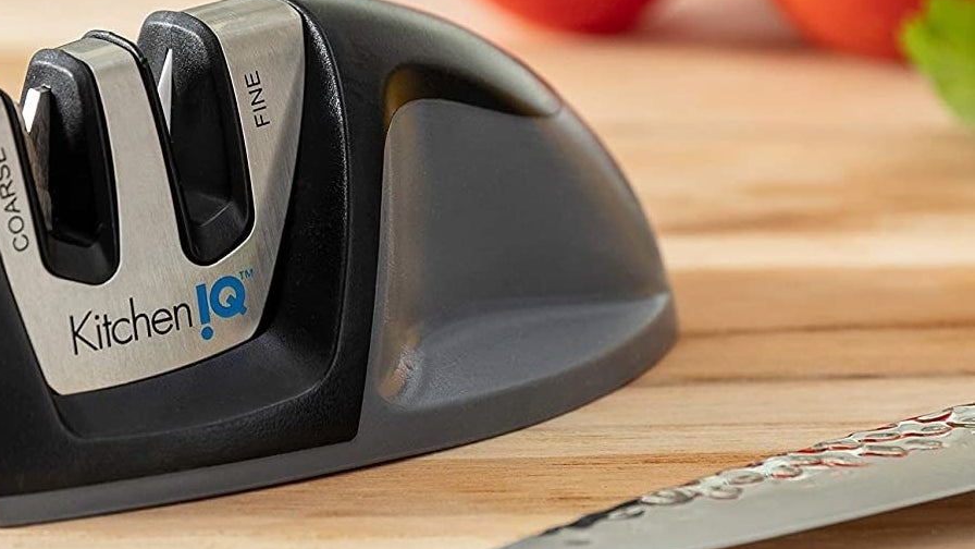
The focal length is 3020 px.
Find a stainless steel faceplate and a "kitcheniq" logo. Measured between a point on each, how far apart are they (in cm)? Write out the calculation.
Stainless steel faceplate: at (151, 246), depth ≈ 32.9 cm
"kitcheniq" logo: at (159, 318), depth ≈ 33.0 cm
Offset across the image ≈ 0.8 cm
Depth offset = 33.0 - 32.9 = 0.1 cm
Total distance = √(offset across the image² + depth offset²) = √(0.8² + 0.1²) = 0.8 cm
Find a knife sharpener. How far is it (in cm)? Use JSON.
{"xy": [238, 260], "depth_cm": 33.6}
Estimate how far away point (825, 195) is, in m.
0.446
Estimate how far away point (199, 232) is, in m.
0.335
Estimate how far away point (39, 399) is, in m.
0.322
